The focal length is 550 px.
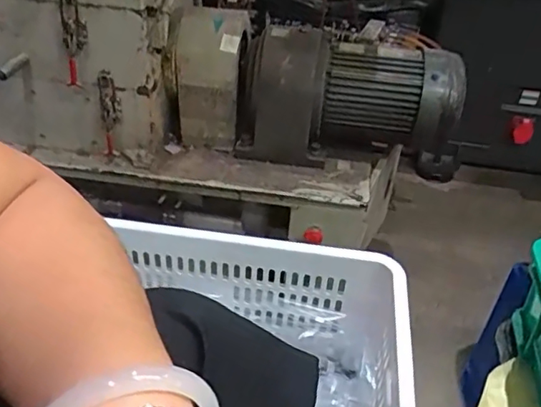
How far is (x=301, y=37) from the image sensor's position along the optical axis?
114.4 centimetres

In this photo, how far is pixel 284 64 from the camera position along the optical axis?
1.14 m

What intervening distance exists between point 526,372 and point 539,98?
171.7 cm

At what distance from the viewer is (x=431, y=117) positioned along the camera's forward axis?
1100 millimetres

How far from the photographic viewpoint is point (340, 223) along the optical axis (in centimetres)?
116.3

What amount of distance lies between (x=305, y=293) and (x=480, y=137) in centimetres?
152.4

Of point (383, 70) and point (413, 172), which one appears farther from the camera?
point (413, 172)

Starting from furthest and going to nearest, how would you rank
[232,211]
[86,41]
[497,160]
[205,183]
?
[497,160] → [232,211] → [205,183] → [86,41]

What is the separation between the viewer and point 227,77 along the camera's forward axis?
1171mm

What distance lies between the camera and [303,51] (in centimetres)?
112.0

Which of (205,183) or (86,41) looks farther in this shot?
(205,183)

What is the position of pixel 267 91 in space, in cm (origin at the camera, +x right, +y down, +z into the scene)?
(-0.5, -24.2, 119.5)

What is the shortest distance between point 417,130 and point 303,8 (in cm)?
110.5

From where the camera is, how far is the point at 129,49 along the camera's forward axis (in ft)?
3.41

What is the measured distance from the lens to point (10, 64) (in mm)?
1147

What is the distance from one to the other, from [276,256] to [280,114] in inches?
20.49

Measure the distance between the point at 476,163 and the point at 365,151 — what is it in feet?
3.49

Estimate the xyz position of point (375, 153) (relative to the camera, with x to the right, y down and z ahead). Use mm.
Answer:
(233, -110, 1229)

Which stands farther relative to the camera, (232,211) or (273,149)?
(232,211)

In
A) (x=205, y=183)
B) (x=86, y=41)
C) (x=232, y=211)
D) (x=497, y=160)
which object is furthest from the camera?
(x=497, y=160)

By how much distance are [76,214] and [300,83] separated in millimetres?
904

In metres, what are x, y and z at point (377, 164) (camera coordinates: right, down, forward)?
(0.237, -0.087, 1.229)

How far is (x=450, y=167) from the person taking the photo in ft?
6.96
